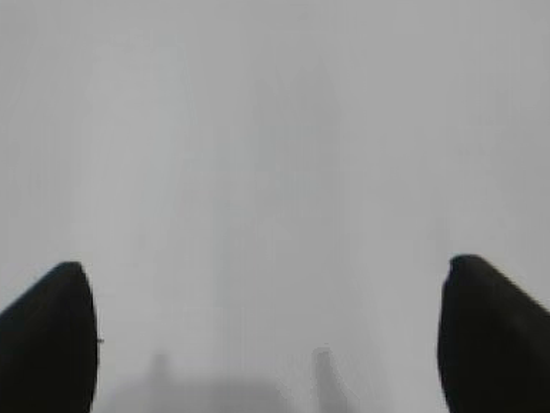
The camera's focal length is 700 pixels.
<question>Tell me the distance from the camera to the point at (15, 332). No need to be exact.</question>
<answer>about 0.09 m</answer>
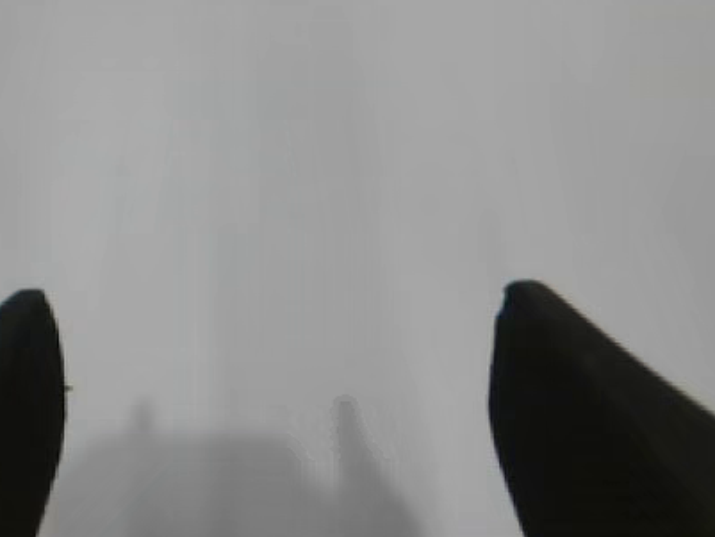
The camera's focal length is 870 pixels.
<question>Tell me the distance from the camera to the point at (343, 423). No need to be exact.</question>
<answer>about 0.27 m</answer>
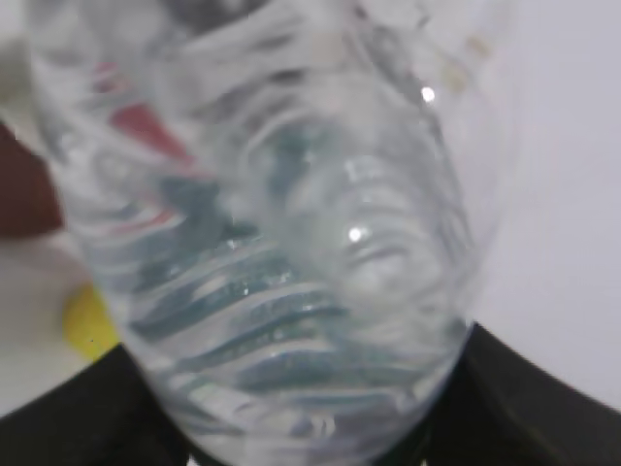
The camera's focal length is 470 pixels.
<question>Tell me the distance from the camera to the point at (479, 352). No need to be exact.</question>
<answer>about 0.08 m</answer>
